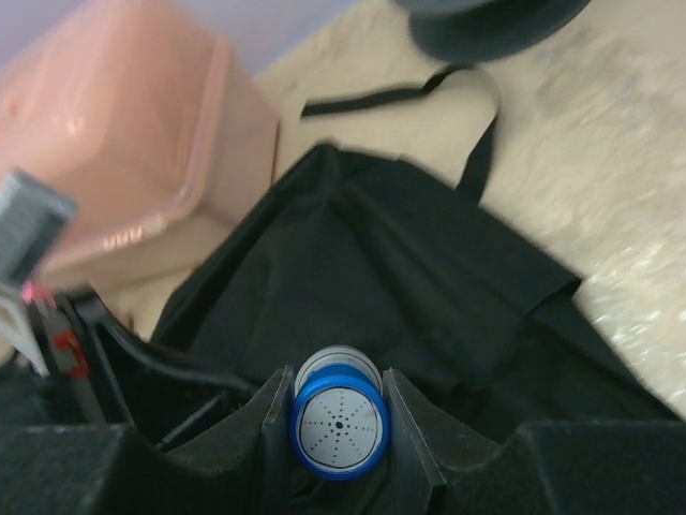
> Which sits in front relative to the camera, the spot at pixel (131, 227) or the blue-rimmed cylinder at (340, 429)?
The blue-rimmed cylinder at (340, 429)
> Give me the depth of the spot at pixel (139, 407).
Roughly 21.8cm
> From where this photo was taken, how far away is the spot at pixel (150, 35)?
Roughly 40.2cm
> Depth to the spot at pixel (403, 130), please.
Roughly 45.5cm
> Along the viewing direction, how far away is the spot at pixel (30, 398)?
Roughly 18.6cm
